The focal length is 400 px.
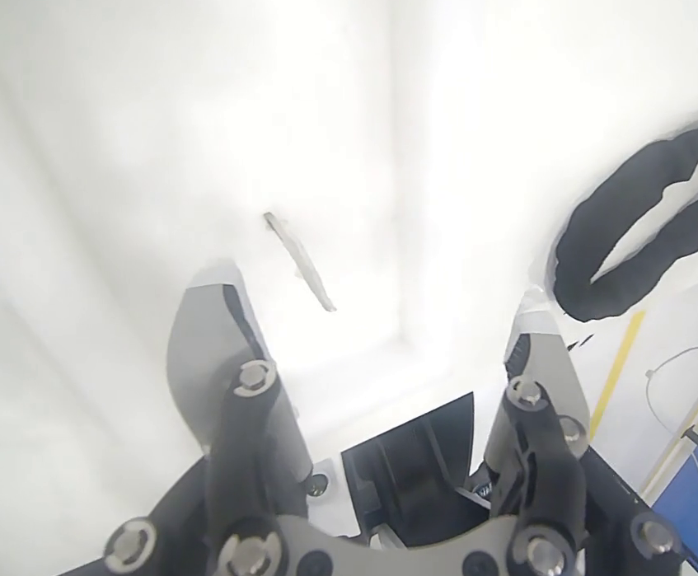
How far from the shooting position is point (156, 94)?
0.14 metres

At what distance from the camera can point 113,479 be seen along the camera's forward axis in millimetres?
241

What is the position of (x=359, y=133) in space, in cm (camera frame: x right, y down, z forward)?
(0.4, -6.4, 16.4)

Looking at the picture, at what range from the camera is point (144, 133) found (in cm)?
14.3

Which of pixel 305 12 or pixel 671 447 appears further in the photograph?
pixel 671 447

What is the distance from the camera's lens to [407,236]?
20.1cm

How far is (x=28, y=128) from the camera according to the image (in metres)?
0.13

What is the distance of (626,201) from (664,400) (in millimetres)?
3107

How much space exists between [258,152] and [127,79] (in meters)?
0.05

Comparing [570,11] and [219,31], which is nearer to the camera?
[219,31]

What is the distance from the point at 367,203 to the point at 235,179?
0.06m

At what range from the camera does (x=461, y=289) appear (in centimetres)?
26.3

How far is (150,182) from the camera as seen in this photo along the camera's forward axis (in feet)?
0.50

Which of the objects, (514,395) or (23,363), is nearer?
(514,395)

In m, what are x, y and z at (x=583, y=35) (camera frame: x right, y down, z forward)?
(0.120, -0.131, 0.187)

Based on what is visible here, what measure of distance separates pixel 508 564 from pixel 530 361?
6.0 centimetres

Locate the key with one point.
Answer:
[306, 268]

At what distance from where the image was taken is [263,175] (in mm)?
161
